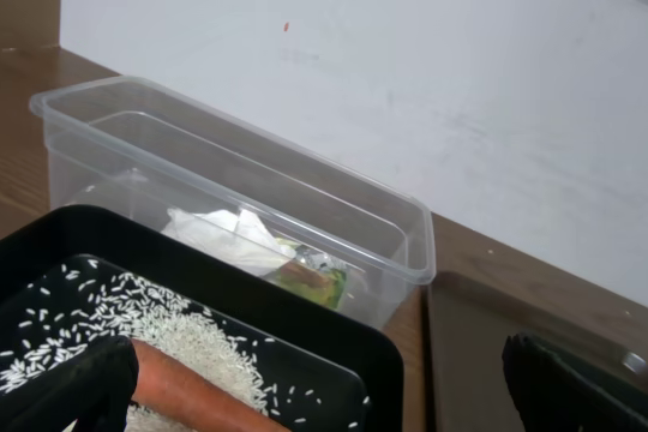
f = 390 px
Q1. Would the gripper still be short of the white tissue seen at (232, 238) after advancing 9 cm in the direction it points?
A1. yes

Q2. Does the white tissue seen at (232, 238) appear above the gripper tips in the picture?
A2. Yes.

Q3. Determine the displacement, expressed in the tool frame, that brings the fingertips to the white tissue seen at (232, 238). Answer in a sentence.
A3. Move 7.0 cm to the left, 7.9 cm down and 19.7 cm forward.

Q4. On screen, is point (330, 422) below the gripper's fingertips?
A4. Yes.

